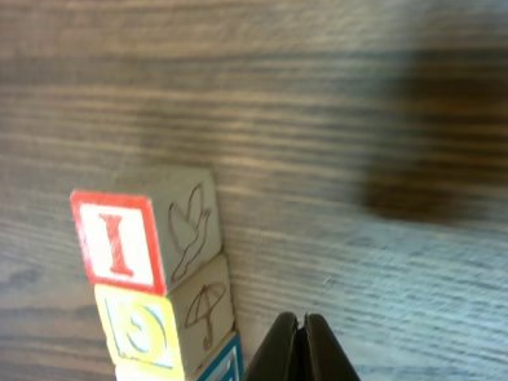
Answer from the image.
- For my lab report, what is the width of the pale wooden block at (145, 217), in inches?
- Something like 1.6in.
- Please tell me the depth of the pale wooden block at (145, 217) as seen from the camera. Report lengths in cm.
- Roughly 11.2cm from the viewpoint.
